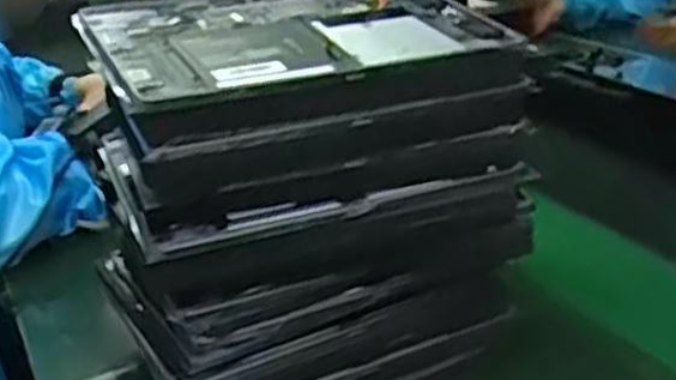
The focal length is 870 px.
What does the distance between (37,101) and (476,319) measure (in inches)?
29.24

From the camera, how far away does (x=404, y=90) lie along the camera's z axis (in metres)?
0.53

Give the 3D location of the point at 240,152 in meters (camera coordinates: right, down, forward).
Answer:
(-0.057, -0.022, 0.502)

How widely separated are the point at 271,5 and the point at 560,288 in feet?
1.17

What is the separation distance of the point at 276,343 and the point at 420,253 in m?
0.11

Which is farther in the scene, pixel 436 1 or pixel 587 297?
pixel 587 297

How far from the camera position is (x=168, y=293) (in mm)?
526

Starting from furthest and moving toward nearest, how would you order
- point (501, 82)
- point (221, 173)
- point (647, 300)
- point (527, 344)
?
1. point (647, 300)
2. point (527, 344)
3. point (501, 82)
4. point (221, 173)

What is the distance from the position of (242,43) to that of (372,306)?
0.649ft

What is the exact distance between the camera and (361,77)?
515mm

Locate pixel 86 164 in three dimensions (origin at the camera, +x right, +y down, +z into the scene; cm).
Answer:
(-25.9, -2.6, 89.2)

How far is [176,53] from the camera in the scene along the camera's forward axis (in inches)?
21.31

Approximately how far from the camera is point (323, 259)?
557 mm

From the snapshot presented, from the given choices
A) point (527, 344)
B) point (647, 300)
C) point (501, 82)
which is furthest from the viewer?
point (647, 300)

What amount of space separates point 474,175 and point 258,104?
6.34 inches

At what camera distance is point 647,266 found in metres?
0.76

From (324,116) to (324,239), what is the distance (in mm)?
81

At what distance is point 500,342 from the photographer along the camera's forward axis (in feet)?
2.06

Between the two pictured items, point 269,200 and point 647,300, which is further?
point 647,300

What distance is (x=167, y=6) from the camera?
605mm

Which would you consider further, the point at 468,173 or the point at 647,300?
the point at 647,300

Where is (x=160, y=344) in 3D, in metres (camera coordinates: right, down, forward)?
(-0.113, 0.098, 0.549)

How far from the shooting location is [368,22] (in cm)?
59.4
